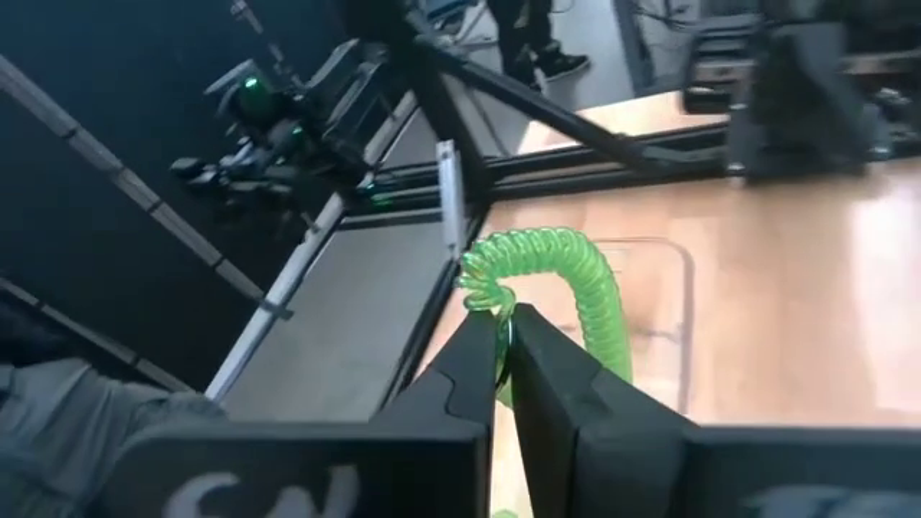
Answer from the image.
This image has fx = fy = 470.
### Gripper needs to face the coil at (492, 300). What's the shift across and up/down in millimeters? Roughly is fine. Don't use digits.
Two millimetres to the left and eight millimetres up.

